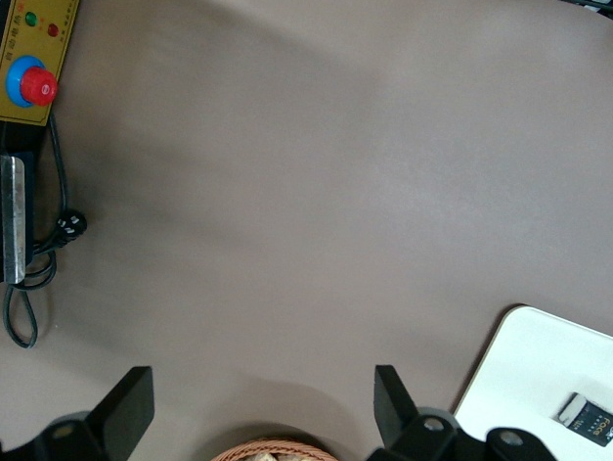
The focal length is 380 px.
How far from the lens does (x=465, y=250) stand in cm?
50.8

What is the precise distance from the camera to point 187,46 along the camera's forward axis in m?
0.486

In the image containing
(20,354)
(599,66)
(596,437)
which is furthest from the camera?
(20,354)

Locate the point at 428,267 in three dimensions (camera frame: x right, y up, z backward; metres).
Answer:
(0.166, -0.051, -0.513)

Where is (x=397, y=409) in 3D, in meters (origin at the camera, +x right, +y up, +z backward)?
(0.026, -0.051, -0.108)

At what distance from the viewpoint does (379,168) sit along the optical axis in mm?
498

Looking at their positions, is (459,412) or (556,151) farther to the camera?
(459,412)

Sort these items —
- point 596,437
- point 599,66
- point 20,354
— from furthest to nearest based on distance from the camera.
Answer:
1. point 20,354
2. point 596,437
3. point 599,66

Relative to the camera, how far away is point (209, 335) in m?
0.545

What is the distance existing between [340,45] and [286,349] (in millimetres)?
414

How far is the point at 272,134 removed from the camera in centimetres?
49.8

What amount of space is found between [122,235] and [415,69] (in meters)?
0.448

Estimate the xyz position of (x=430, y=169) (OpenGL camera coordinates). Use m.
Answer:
(0.162, 0.079, -0.494)

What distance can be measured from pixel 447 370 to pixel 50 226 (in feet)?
1.962

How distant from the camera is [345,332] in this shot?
0.533 m

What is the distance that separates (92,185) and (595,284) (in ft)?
2.294

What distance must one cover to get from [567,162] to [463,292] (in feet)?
0.696

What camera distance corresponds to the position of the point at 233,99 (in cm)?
49.3

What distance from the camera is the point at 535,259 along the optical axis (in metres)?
0.505

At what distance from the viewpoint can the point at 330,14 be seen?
472 mm

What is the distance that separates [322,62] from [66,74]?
0.331 m

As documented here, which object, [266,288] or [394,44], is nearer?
[394,44]

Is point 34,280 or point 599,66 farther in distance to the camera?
point 34,280
